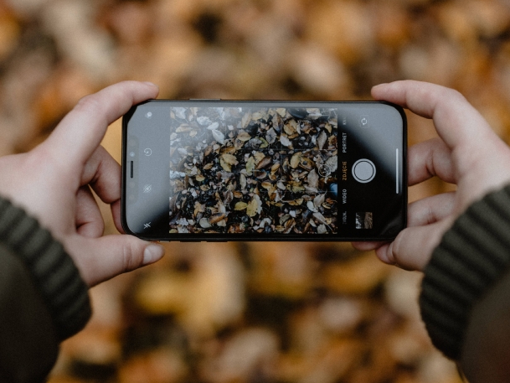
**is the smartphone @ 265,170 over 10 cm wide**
nope

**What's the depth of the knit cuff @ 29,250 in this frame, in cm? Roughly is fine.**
Roughly 26 cm from the viewpoint.

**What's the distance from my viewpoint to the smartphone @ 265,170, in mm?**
Close to 331 mm.

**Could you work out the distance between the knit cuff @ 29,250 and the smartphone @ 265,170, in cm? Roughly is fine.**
13 cm or so.

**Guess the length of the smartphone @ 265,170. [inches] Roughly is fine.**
Looks like 6 in.

